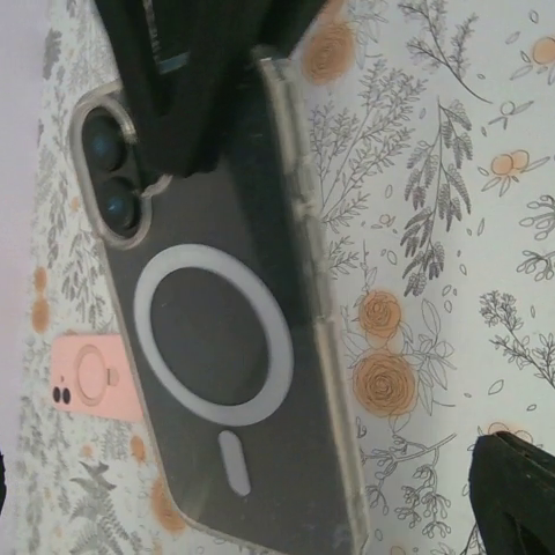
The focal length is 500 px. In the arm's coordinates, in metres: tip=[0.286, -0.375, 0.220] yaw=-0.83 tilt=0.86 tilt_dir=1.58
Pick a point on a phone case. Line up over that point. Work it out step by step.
Phone case: at (91, 380)
Spot straight below the gripper: (511, 370)
Offset right in the image ≈ -0.353 m
Offset up in the image ≈ -0.028 m
Image right, in the arm's axes = (cos(yaw), sin(yaw)) = (cos(-0.83), sin(-0.83)) = (0.675, -0.738)
Image up, in the arm's axes = (-sin(yaw), cos(yaw)) = (0.738, 0.675)
Move = offset right × image right + offset up × image up = -0.353 × (0.675, -0.738) + (-0.028) × (0.738, 0.675) = (-0.259, 0.242) m
New position = tip + move = (0.286, -0.375) + (-0.259, 0.242) = (0.027, -0.133) m
Distance to move = √((-0.259)² + 0.242²) = 0.354 m
Lined up to begin with (within 0.02 m)? 0.354 ≥ 0.02, so no
